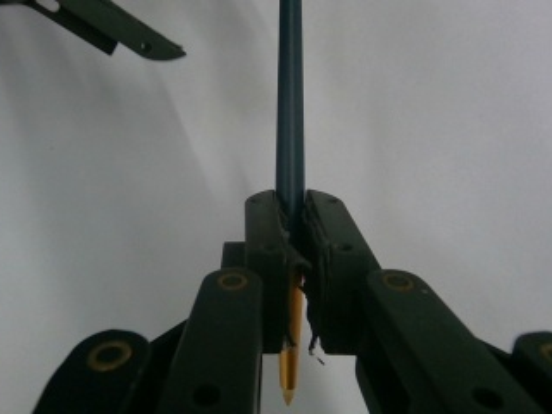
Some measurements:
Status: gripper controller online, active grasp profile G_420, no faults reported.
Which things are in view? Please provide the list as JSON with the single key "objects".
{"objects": ["black gripper", "pencil-like object", "dark angular part at the upper left", "pale background surface"]}

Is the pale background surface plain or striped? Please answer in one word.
Plain

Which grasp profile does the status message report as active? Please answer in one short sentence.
The active grasp profile is G_420.

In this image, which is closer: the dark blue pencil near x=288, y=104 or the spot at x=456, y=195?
The dark blue pencil near x=288, y=104.

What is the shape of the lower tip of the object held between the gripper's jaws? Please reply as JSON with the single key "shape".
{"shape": "pointed"}

